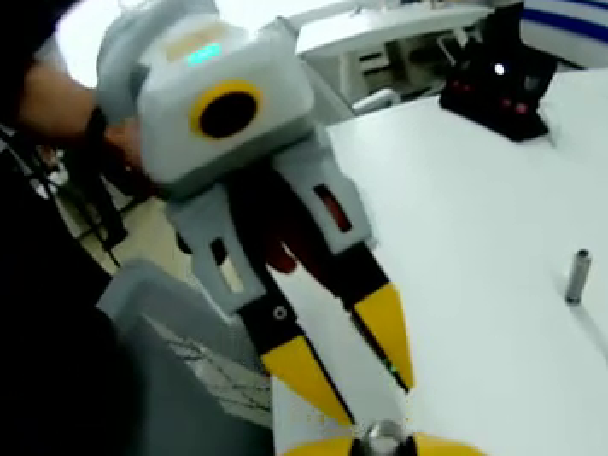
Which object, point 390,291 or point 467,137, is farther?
point 467,137

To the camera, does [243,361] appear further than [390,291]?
Yes

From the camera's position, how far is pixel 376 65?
3725 mm

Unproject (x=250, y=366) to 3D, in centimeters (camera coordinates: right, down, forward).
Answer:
(-5.9, 13.7, 34.4)

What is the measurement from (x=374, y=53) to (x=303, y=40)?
1931 mm

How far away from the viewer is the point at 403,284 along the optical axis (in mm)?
338

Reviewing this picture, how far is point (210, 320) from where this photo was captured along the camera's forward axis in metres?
0.325

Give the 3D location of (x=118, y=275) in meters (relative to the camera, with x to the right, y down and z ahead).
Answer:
(-0.163, 0.036, 0.281)

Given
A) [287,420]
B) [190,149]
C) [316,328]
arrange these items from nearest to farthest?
1. [190,149]
2. [287,420]
3. [316,328]

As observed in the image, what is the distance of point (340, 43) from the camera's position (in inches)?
69.78

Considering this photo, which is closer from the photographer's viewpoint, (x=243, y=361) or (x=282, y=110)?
(x=282, y=110)

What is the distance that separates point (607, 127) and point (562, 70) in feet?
9.482

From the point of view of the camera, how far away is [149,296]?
0.295 metres

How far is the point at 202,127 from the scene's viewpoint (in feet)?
0.406

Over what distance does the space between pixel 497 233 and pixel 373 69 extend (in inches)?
151.35

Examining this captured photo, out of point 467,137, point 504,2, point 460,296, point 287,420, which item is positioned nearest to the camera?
point 287,420

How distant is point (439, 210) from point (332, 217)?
278 mm

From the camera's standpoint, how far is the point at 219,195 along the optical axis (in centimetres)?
16.4

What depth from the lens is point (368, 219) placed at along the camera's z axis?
0.158 meters

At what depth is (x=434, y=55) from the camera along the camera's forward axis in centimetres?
248.2

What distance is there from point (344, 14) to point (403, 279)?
365.8cm

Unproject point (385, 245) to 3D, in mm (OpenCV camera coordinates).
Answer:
(90, 19, 391)

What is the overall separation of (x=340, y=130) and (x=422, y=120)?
0.533ft
